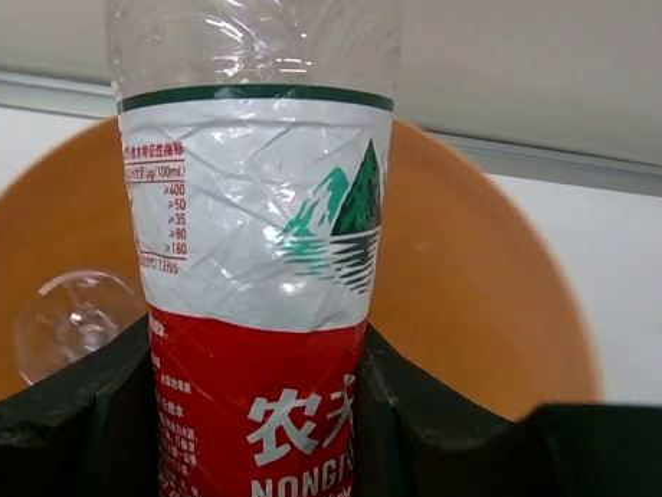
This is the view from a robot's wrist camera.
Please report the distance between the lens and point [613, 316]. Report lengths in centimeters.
Estimated at 51 centimeters.

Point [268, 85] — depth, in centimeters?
9 centimeters, roughly.

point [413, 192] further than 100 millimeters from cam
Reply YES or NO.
YES

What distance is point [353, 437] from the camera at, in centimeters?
Roughly 11 centimeters from the viewpoint.

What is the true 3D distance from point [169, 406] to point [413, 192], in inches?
I get 7 inches.

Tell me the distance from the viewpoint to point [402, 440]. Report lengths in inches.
I'd estimate 3 inches.

